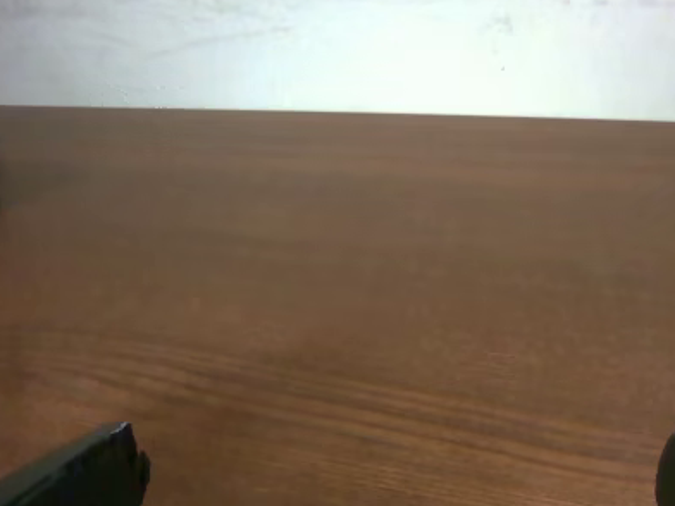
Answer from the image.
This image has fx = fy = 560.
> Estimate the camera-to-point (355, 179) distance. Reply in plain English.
Somewhere near 51.4 centimeters.
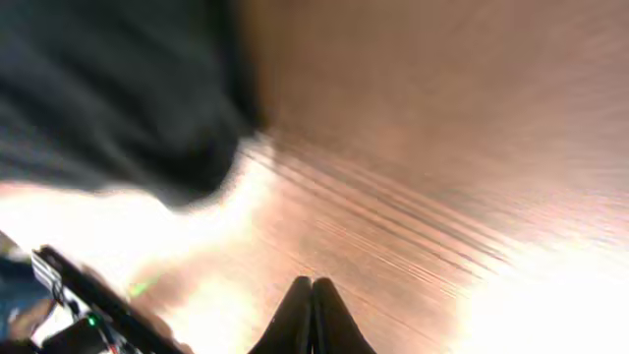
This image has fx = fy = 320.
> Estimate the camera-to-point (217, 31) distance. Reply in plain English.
Somewhere near 24.5 centimeters.
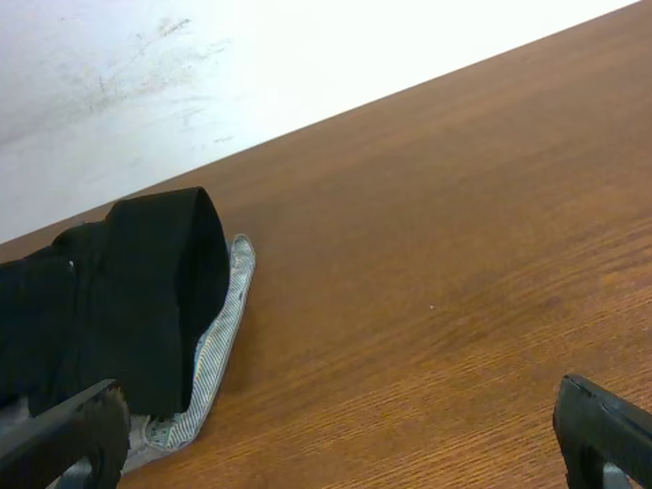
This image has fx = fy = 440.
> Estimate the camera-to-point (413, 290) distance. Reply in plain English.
Somewhere near 32.2 centimeters.
